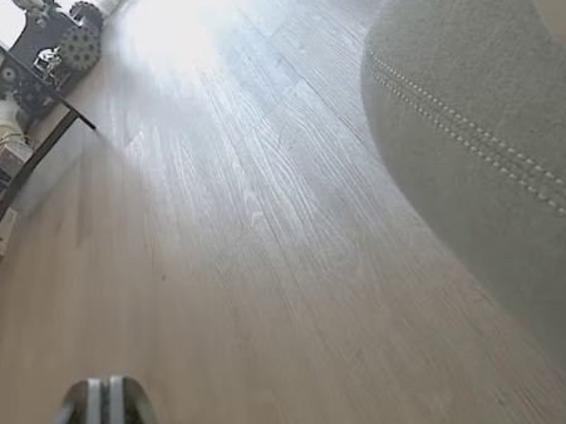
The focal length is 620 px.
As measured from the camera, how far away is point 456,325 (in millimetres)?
667

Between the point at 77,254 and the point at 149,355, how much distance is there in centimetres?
67.2

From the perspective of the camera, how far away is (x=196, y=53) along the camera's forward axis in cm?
184.9

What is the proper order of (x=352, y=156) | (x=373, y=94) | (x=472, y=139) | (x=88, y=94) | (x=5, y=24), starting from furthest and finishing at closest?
(x=5, y=24) > (x=88, y=94) > (x=352, y=156) > (x=373, y=94) > (x=472, y=139)

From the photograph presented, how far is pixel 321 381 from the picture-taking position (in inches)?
29.03

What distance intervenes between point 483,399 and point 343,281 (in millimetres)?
256

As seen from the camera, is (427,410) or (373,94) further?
(427,410)

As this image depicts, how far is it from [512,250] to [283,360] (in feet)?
1.826

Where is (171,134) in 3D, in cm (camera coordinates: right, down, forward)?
(-27.6, -19.5, 160.5)

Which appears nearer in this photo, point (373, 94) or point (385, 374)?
point (373, 94)

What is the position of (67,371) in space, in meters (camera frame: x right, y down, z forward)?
(-0.435, 0.331, 1.223)

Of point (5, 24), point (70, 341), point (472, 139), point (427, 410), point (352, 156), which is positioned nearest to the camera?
point (472, 139)

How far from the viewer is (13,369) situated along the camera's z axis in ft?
4.770

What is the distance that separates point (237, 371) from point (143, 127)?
1110mm

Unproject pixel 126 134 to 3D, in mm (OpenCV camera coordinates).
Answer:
(-469, -240, 1912)

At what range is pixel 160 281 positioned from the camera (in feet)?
3.826

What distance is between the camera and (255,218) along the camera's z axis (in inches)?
41.95

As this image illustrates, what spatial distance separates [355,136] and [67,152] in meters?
1.679

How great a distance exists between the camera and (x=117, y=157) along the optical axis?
6.020 feet

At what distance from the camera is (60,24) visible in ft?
9.982

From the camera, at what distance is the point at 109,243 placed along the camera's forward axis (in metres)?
1.481

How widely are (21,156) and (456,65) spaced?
2660 millimetres
